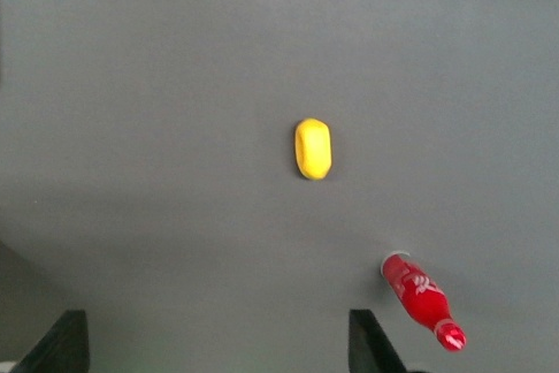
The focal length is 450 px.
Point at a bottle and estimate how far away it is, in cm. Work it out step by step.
Position in the image: (418, 292)
Endpoints: (410, 314), (440, 290)
Size in the image = √((440 − 410)² + (314 − 290)²) = 38 px
True size ≈ 4.8 cm
Distance = focal length × true size / size in the image = 450 × 4.8 / 38 = 56.8 cm
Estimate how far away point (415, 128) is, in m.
0.62
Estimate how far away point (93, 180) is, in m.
0.63
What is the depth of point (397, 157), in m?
0.63
